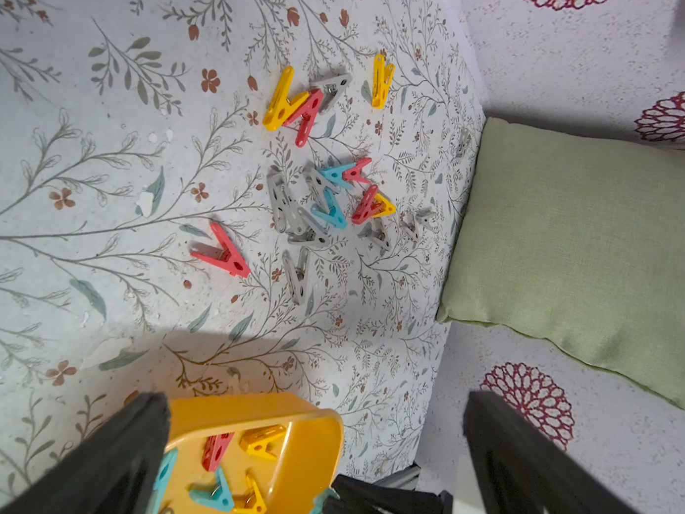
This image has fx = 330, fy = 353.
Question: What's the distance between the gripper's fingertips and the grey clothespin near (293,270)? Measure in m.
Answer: 0.245 m

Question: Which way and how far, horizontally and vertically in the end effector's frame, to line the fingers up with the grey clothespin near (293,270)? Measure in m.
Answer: 0.032 m to the left / 0.106 m down

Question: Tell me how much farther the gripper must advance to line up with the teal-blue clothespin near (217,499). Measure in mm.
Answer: 97 mm

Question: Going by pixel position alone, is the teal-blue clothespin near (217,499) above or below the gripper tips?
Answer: Below

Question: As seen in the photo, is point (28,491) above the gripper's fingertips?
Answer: No

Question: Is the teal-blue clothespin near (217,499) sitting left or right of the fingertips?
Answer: Left

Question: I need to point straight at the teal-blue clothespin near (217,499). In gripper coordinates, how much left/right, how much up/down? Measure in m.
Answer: 0.095 m to the left / 0.253 m down

